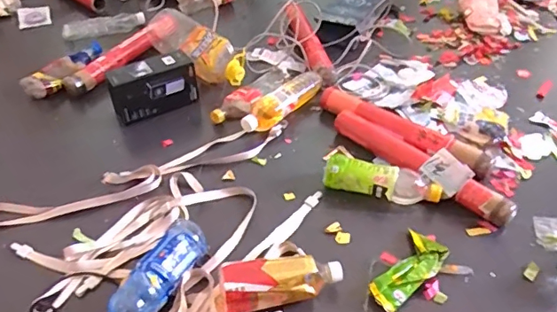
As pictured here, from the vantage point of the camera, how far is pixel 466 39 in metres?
1.278

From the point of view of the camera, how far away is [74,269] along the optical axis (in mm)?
788

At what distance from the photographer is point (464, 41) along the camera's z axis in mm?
1273

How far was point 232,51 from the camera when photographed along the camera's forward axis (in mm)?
1142

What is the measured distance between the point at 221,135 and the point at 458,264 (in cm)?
53.4

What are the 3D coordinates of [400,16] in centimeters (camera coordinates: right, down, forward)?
(32.7, -37.5, 136.8)

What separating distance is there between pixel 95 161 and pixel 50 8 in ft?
2.288

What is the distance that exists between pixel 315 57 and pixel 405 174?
421 millimetres

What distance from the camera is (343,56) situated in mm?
1203

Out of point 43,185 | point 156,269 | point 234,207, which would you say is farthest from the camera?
point 43,185

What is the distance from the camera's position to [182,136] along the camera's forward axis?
3.550 ft

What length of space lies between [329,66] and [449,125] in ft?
0.954

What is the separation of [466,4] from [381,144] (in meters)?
0.605

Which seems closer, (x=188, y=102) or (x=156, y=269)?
(x=156, y=269)

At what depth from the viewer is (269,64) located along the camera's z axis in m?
1.243

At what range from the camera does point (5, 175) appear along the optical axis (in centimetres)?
102.5

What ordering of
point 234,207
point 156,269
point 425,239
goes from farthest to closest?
point 234,207, point 425,239, point 156,269

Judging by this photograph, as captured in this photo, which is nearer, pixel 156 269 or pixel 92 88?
pixel 156 269

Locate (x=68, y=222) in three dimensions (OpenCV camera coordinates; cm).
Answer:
(-37.0, 11.6, 87.1)

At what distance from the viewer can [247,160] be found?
98.3 centimetres

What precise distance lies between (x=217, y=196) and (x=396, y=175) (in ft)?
1.052

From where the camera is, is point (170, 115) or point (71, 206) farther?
point (170, 115)

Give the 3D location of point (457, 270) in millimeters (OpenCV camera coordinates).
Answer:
(277, 178, 779)
